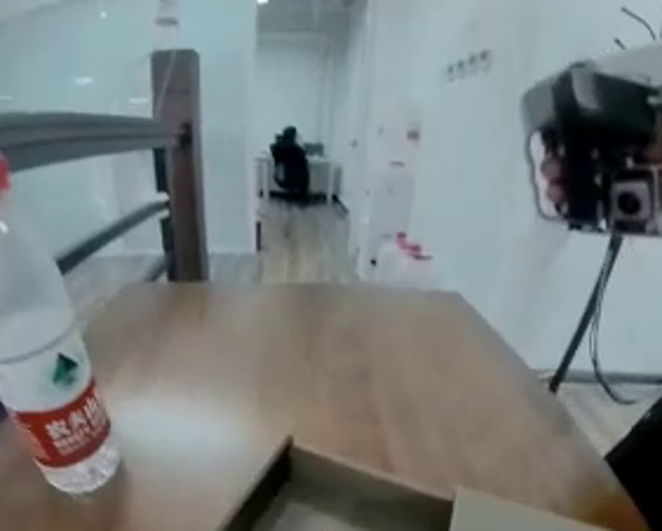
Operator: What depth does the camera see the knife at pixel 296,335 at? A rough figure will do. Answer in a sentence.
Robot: I don't see any knife in this image.
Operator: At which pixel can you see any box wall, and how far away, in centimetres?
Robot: 372,489, 22 centimetres
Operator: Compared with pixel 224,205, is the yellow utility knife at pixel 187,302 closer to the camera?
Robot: No yellow utility knife in view, so I can't say.
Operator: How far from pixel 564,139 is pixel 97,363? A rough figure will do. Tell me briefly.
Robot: 51 centimetres or so.
